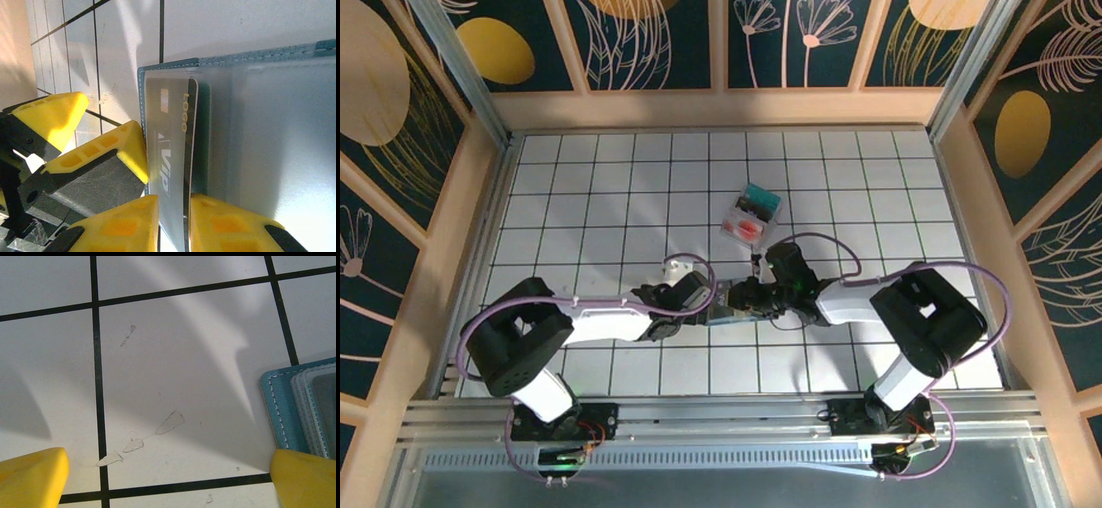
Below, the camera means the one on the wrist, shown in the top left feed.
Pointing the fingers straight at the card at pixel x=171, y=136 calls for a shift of 0.1 centimeters to the left and 2.5 centimeters up.
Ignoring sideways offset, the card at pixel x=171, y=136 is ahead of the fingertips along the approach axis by 1.8 centimeters.
